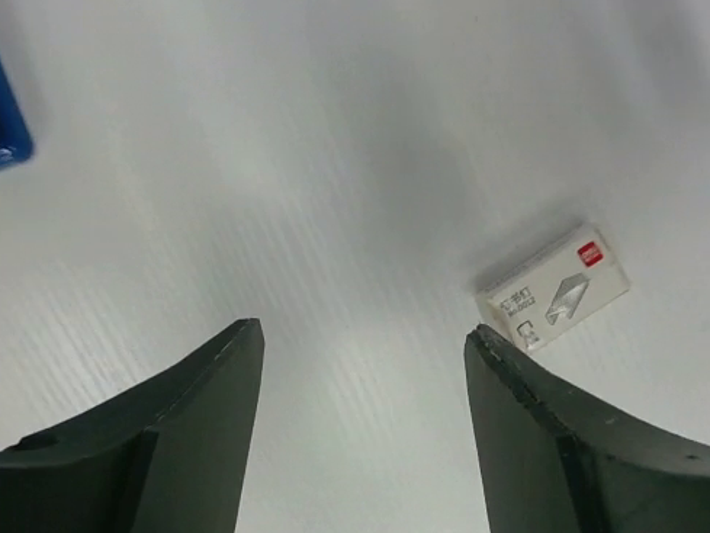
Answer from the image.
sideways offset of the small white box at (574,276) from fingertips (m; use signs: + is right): +0.092
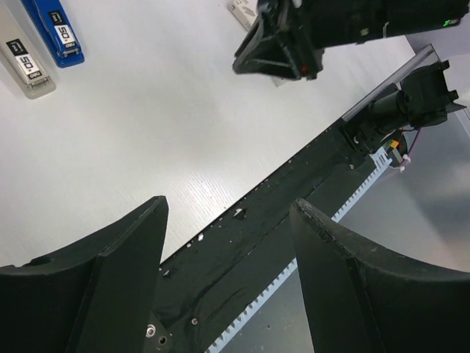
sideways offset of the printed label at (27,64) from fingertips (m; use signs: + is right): -0.205
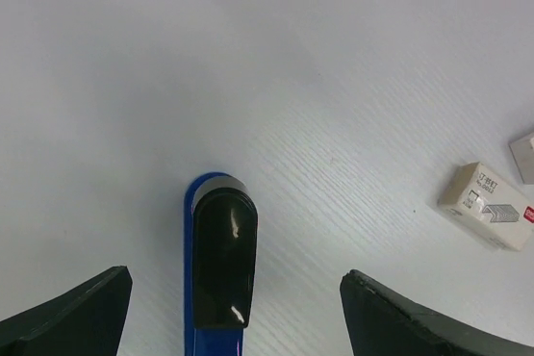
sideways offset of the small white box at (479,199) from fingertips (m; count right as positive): +0.146
